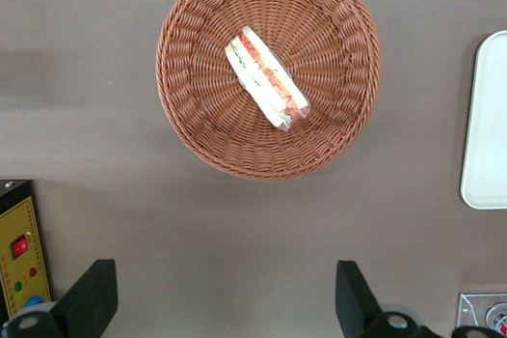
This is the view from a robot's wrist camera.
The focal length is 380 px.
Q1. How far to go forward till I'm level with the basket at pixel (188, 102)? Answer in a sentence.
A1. The forward offset of the basket at pixel (188, 102) from the gripper's fingertips along the gripper's axis is 0.382 meters.

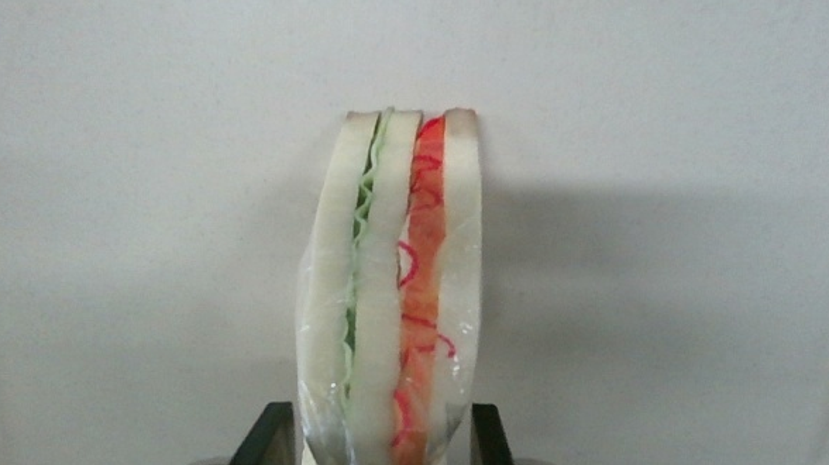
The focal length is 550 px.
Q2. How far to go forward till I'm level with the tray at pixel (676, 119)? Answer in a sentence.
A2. The forward offset of the tray at pixel (676, 119) from the gripper's fingertips along the gripper's axis is 0.048 meters.

